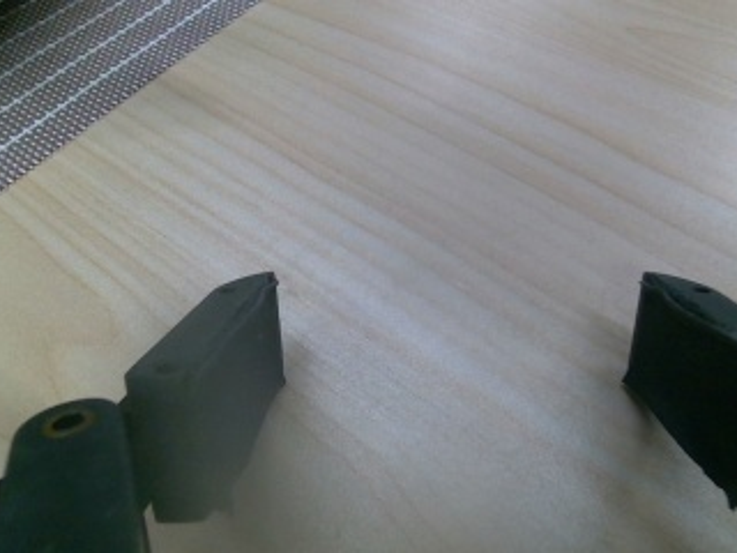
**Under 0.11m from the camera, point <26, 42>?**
no

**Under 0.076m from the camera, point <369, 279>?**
no

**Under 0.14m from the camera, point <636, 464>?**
yes

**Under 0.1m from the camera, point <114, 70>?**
no

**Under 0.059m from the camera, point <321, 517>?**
no

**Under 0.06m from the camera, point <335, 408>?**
no

